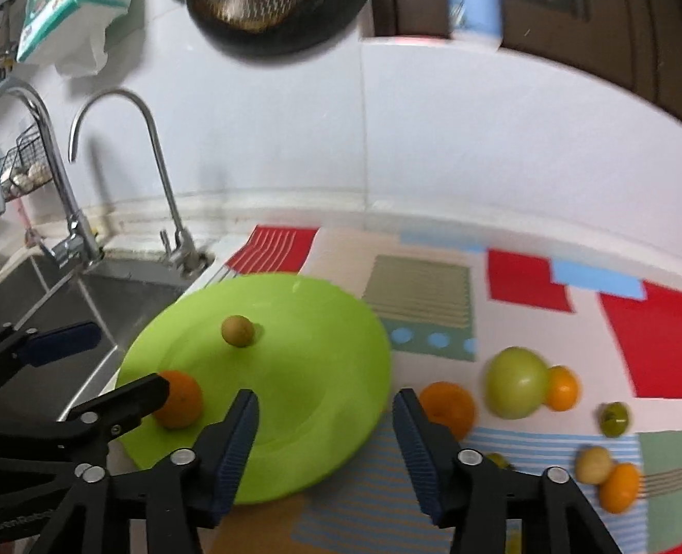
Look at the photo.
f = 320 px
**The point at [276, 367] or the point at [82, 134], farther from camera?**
The point at [82, 134].

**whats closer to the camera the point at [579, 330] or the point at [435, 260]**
The point at [579, 330].

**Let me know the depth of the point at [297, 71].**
31.4 cm.

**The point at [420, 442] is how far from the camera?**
8.2 cm.

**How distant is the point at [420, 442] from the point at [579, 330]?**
27.9 cm.

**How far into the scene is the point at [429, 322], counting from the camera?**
27.7 cm.

